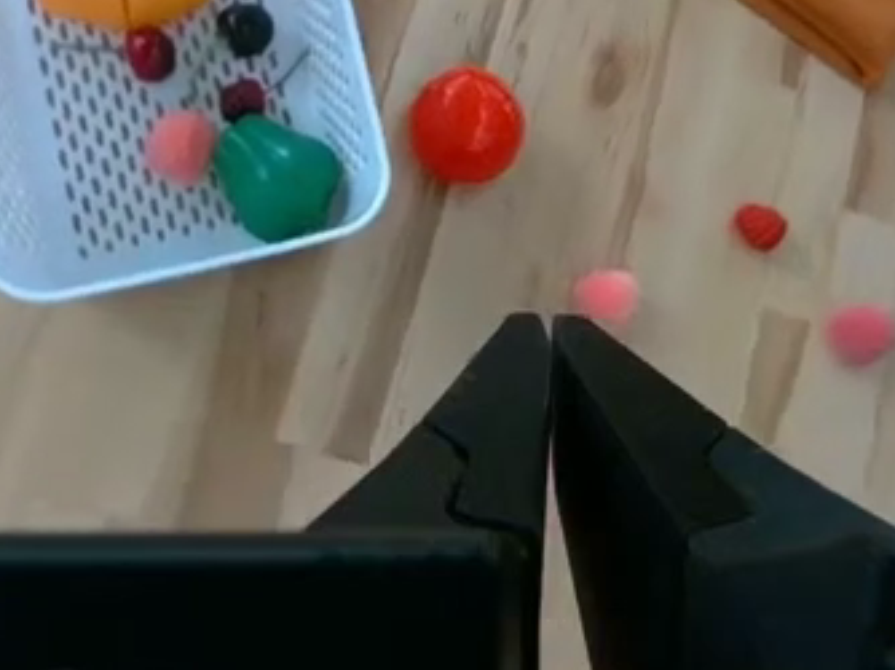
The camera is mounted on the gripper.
> Turn the picture a full 360 degrees. Is the green toy pepper at pixel (277, 164) now to the right or left of the red ball at pixel (467, 116)?
Left.
> If you flipped this picture across its vertical axis, on which side of the red ball at pixel (467, 116) would the green toy pepper at pixel (277, 164) be: left or right?
Right.
> Is a leftward sweep from the image centre the one that risks meeting the pink ball at pixel (183, 135)?
Yes.
> Which item needs a wide doorway for the arm to carry it through, the red ball at pixel (467, 116) or the pink ball at pixel (183, 135)?
The red ball.
> For a product photo, which of the pink ball at pixel (183, 135) or the red ball at pixel (467, 116) would need the bigger light tent?
The red ball.
